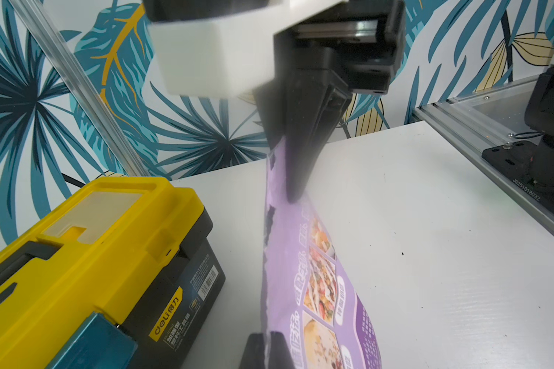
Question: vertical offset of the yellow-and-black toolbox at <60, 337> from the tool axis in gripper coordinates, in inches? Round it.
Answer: Move 3 inches down.

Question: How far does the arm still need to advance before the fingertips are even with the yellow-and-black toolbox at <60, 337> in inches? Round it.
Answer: 2 inches more.

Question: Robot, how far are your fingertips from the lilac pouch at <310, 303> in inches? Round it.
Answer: It measures 2 inches.

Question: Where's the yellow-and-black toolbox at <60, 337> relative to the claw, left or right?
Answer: Left, judging by the image.

